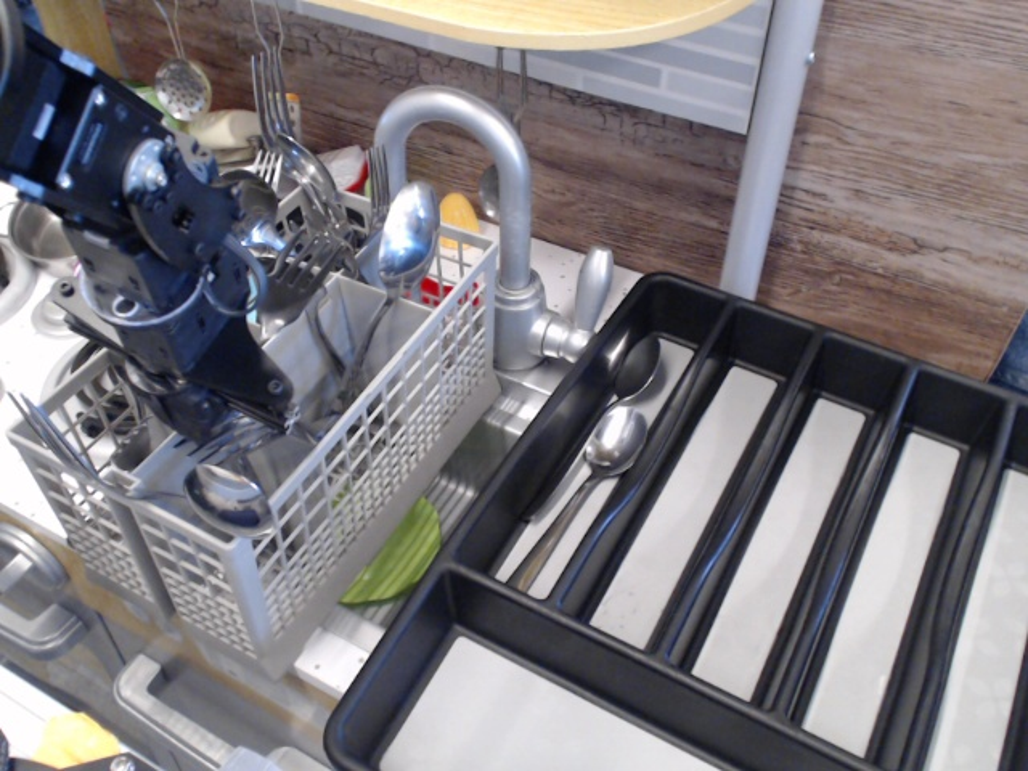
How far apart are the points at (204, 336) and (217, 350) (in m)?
0.009
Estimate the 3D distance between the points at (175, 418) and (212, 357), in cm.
6.6
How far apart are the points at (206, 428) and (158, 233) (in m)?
0.128
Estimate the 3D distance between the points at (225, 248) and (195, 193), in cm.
5.3
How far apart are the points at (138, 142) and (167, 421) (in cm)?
17.8
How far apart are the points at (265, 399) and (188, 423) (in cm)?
5.5
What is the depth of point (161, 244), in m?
0.288
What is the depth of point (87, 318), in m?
0.369
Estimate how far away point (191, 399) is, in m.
0.375
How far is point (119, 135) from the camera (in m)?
0.253
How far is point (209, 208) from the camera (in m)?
0.308
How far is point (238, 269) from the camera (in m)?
0.364
